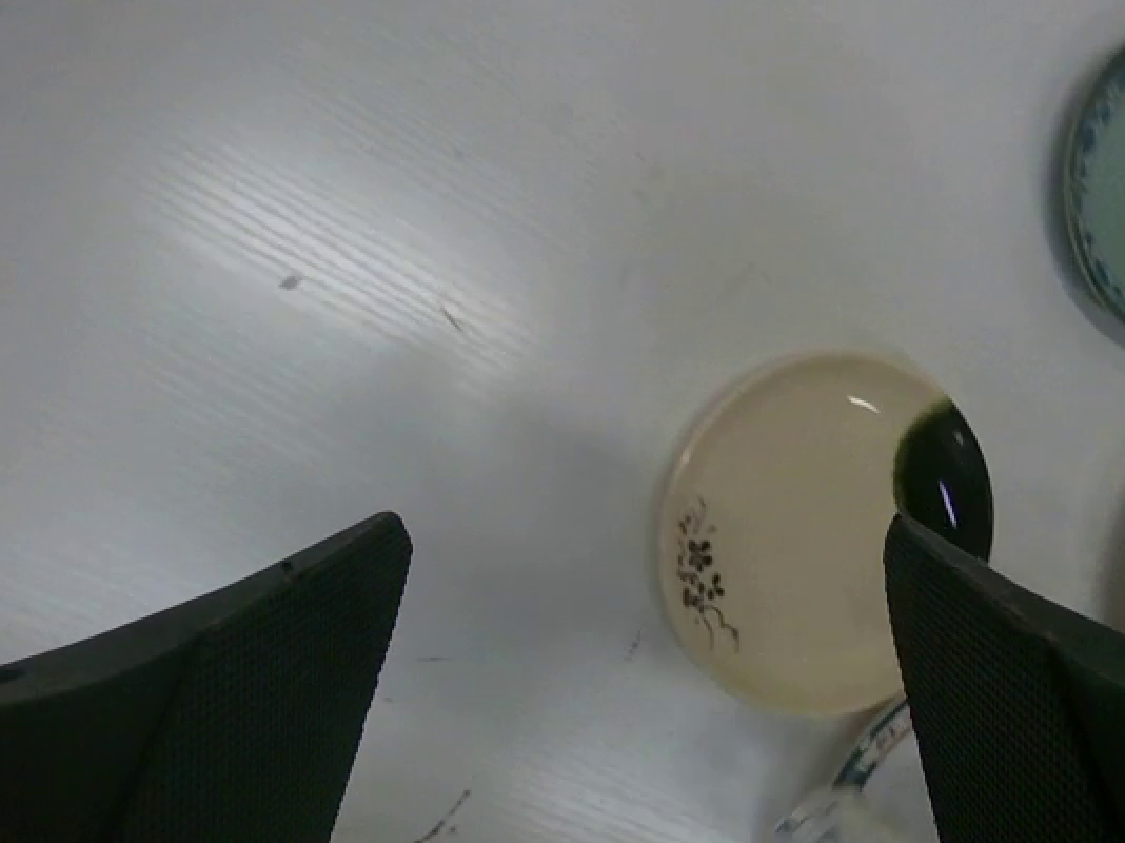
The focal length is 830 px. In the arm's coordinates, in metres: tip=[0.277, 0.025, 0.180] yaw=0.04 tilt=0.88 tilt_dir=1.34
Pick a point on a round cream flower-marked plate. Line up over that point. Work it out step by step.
Round cream flower-marked plate: at (793, 475)
Where the gripper would land: (517, 457)
Offset right in the picture ≈ 0.111 m
Offset up in the picture ≈ -0.008 m
Picture right, in the arm's axes = (cos(yaw), sin(yaw)) = (cos(0.04), sin(0.04)) = (0.999, 0.040)
Picture up, in the arm's axes = (-sin(yaw), cos(yaw)) = (-0.040, 0.999)
Move = offset right · picture right + offset up · picture up = 0.111 · (0.999, 0.040) + (-0.008) · (-0.040, 0.999) = (0.111, -0.004) m
Target = tip + move = (0.277, 0.025) + (0.111, -0.004) = (0.388, 0.021) m
Length of the move = √(0.111² + (-0.004)²) = 0.111 m
Lined up to begin with (within 0.02 m)? 0.111 ≥ 0.02, so no
